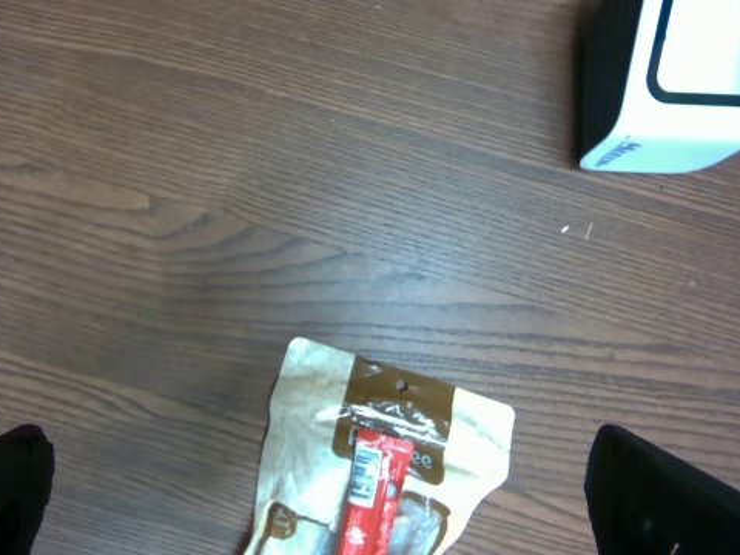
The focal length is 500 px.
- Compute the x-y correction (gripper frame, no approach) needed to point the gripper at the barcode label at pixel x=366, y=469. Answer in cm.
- To line the gripper up with the barcode label at pixel x=366, y=469 in its own frame, it should move 3.3 cm to the right and 16.6 cm down.
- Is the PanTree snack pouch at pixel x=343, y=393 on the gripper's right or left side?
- Pretty sure it's right.
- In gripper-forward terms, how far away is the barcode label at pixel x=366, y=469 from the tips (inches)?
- 6.0 in more.
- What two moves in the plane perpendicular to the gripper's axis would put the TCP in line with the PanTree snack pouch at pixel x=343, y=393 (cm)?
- Go 2.0 cm to the right and 13.9 cm down.
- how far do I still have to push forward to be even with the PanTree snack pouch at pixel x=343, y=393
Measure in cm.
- 19.1 cm forward.
